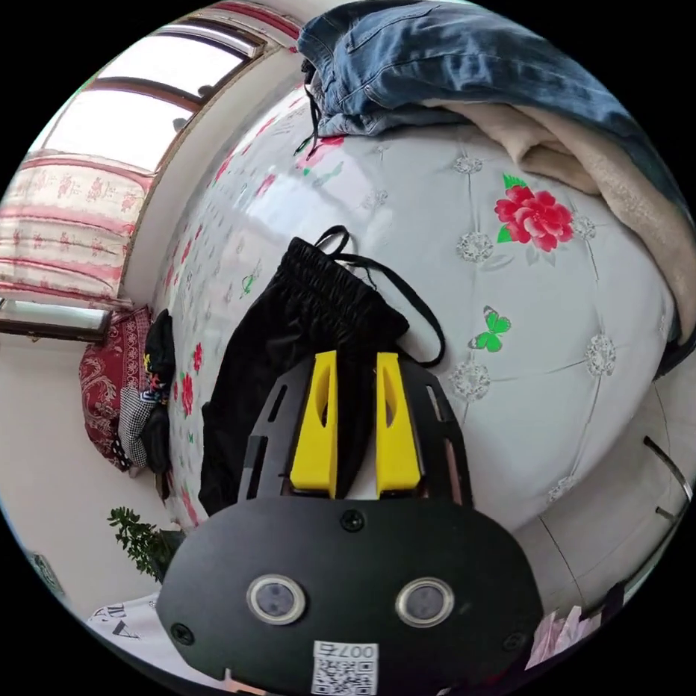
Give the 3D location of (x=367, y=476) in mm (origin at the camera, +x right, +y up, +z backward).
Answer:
(26, -162, -234)

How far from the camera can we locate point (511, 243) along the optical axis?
0.18m

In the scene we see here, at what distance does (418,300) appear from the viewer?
24.0 cm

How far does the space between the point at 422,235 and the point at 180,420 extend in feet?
3.77

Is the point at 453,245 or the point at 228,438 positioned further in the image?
the point at 228,438

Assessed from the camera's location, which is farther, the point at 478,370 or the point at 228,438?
the point at 228,438

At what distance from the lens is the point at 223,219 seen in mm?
709

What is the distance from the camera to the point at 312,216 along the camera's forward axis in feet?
1.21

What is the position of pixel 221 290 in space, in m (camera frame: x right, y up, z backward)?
(-0.393, 0.182, -0.572)

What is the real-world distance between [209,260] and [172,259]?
1.29m

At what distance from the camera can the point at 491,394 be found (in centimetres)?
18.2

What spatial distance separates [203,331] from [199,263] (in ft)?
1.47

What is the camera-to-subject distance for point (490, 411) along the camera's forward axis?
18.0 cm

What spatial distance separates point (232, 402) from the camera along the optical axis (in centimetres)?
41.2

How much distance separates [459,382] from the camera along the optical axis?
202 millimetres

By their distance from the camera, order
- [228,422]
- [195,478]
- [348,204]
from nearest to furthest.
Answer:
[348,204] → [228,422] → [195,478]

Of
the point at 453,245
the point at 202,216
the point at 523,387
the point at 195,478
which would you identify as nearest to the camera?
the point at 523,387

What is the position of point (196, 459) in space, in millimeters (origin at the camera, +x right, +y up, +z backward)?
(-609, -436, -628)

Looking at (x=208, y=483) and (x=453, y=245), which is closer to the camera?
(x=453, y=245)

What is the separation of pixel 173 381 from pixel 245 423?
2.826ft

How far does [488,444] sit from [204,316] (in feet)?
2.73

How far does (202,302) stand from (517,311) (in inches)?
35.26

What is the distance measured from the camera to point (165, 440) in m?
0.92
